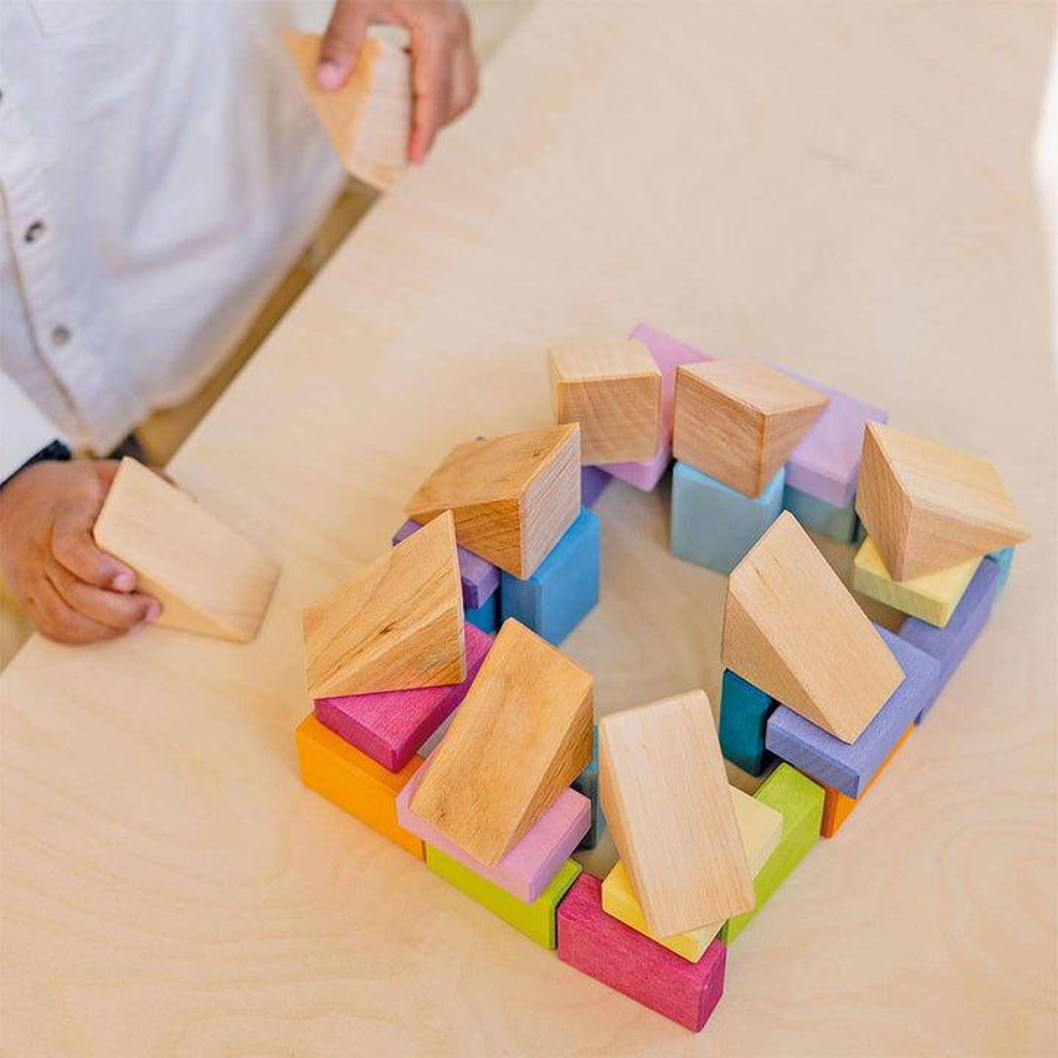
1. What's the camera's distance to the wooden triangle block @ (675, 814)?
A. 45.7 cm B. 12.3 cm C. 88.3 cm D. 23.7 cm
C.
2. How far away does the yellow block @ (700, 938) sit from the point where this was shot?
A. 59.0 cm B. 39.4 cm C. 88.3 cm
C.
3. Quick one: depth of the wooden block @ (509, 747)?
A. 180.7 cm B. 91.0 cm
B.
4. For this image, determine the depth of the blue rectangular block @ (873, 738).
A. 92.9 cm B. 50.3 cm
A.
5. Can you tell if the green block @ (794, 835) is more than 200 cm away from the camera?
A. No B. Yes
A.
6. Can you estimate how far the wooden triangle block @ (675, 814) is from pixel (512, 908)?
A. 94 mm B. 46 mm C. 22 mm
A.
